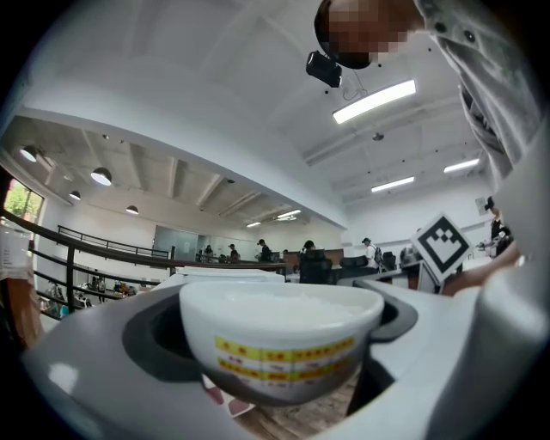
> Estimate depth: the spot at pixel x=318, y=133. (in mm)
Around 2457 millimetres.
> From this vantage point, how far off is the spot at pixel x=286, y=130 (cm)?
Around 242.5 centimetres.
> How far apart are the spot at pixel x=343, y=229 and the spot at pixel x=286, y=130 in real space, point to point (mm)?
Around 3870 millimetres.
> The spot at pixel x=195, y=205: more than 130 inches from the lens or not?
Yes.
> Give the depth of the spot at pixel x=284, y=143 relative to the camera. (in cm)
Around 253.6 centimetres.
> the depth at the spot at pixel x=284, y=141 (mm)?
Around 2552 millimetres.
